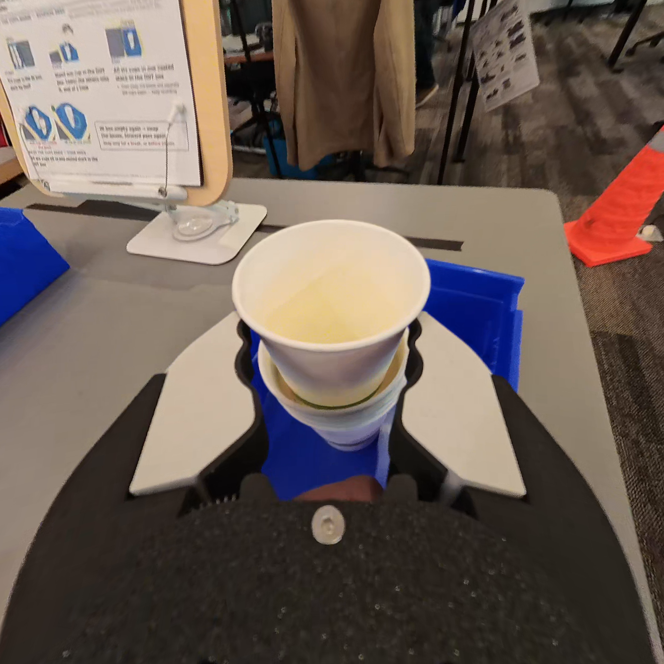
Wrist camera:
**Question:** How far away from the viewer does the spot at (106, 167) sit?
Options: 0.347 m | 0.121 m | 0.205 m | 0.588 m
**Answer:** 0.347 m

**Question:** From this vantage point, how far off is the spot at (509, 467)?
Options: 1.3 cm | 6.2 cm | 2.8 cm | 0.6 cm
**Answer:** 6.2 cm

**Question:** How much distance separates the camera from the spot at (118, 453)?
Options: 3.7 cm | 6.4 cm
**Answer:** 6.4 cm

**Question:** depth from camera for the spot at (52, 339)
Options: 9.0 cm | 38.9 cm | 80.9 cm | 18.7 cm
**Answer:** 38.9 cm

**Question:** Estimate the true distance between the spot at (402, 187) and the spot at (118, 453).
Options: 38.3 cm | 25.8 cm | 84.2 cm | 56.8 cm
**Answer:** 56.8 cm

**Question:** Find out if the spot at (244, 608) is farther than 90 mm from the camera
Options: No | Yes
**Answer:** No

